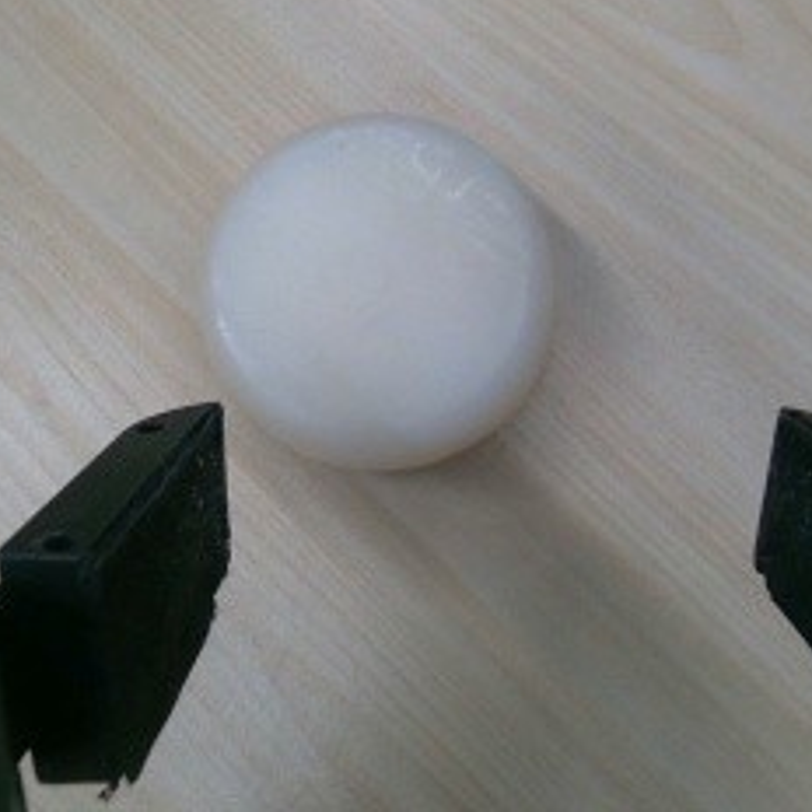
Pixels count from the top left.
In reality, the soap at (379, 292) is 61 millimeters wide.
